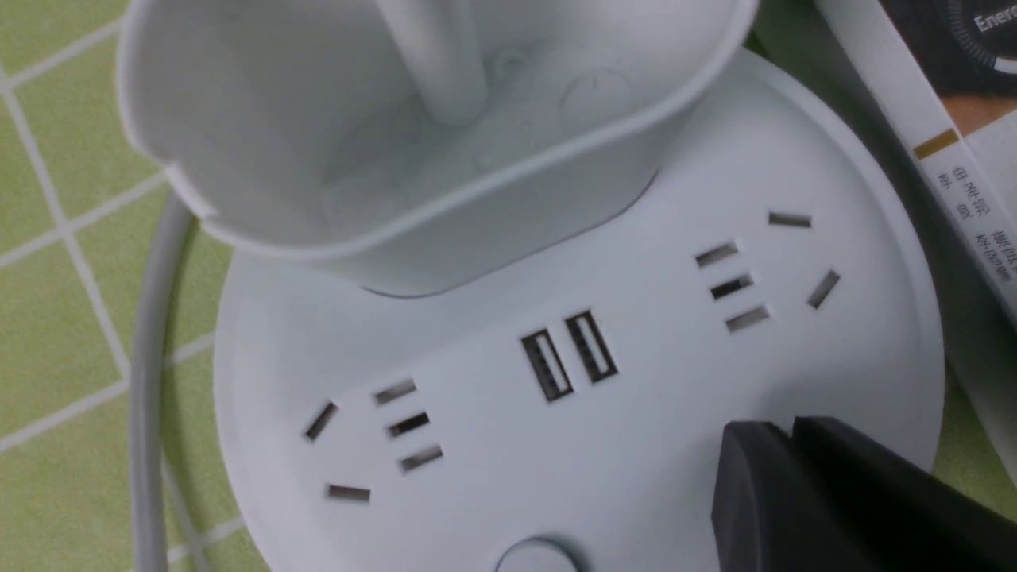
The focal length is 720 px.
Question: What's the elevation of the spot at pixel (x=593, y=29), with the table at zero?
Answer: ~0.03 m

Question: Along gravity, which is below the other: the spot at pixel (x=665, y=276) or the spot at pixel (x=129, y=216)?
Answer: the spot at pixel (x=129, y=216)

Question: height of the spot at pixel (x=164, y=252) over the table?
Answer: ~0.00 m

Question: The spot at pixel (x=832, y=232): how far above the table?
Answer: ~0.03 m

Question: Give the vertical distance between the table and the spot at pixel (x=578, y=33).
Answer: ~0.03 m

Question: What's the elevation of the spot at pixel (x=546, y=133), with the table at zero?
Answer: ~0.03 m

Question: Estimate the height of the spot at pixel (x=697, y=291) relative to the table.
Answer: ~0.03 m

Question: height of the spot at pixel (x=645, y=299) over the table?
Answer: ~0.03 m

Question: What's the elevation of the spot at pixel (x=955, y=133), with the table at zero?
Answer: ~0.04 m

